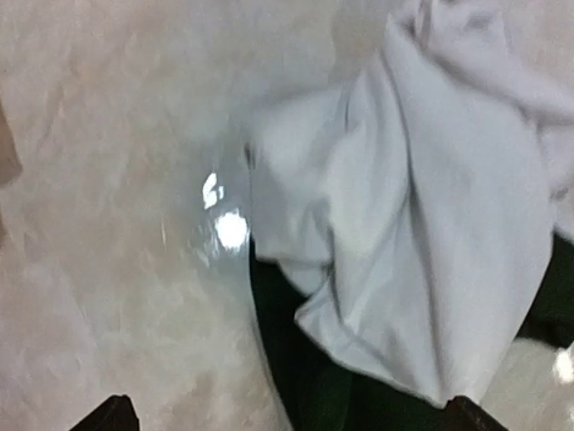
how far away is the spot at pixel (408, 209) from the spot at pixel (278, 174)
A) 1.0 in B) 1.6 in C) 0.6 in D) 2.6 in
D) 2.6 in

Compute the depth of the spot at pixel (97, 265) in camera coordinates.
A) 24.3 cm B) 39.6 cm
A) 24.3 cm

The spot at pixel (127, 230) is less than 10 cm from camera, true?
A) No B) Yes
A) No

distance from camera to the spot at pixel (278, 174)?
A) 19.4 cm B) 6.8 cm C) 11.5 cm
A) 19.4 cm

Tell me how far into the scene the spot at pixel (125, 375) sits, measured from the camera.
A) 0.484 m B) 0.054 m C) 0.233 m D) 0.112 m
C) 0.233 m

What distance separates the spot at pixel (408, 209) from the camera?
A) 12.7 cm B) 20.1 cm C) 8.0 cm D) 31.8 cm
B) 20.1 cm

